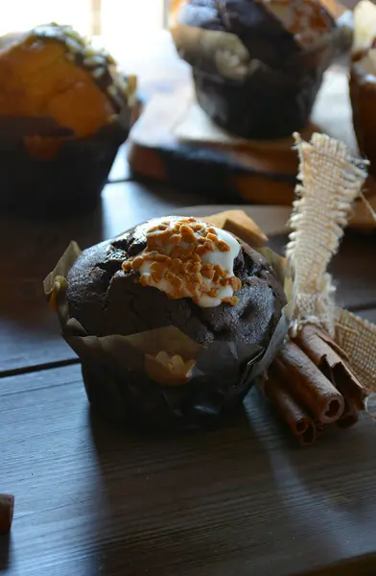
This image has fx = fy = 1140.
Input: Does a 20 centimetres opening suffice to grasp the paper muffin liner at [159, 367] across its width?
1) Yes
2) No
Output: 1
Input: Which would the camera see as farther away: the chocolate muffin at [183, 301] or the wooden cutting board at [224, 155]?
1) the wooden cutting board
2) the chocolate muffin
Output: 1
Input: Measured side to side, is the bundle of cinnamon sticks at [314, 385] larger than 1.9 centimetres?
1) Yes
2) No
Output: 1
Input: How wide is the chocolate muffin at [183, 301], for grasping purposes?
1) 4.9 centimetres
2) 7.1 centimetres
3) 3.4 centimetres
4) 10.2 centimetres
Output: 2
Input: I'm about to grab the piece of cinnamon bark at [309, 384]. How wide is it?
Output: 1.3 centimetres
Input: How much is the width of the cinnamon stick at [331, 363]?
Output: 1.1 centimetres
